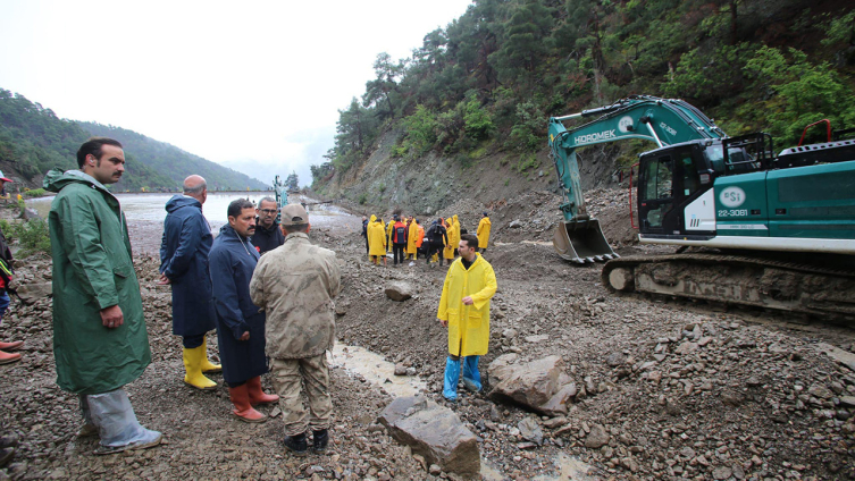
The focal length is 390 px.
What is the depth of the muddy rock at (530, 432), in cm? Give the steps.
Endpoints: (522, 419), (540, 445)
True size ~ 30.9 cm
Apparent size = sqrt((540 - 522)**2 + (445 - 419)**2) = 32 px
Distance from the camera = focal length * true size / apparent size = 390 * 30.9 / 32 = 376.6 cm
